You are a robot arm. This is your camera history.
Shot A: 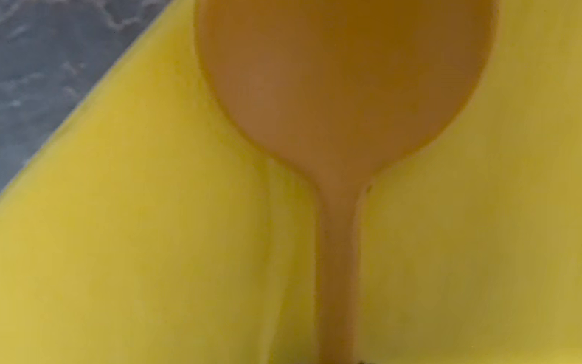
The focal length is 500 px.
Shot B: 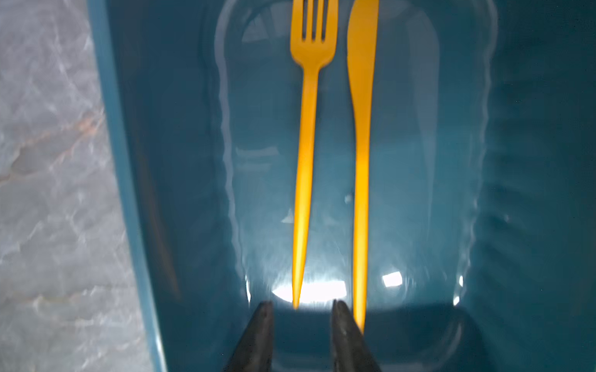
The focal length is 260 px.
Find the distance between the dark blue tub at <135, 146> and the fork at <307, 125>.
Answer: 78 mm.
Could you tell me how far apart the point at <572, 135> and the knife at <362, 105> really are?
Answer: 81 mm.
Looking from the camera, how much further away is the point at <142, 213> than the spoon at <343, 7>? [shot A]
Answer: 26 mm.
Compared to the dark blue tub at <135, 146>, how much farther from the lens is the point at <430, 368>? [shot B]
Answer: 81 mm.
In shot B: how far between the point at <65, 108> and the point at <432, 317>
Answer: 245 mm.
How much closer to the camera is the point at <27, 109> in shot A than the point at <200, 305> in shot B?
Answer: 34 mm.
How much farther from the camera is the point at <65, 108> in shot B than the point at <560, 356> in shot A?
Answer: 43 mm.
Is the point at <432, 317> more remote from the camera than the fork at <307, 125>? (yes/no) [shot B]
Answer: Yes.
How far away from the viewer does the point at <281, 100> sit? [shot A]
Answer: 74 mm.
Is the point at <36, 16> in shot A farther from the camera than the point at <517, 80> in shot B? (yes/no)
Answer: No.
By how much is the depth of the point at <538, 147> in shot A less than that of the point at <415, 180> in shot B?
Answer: 56 mm.
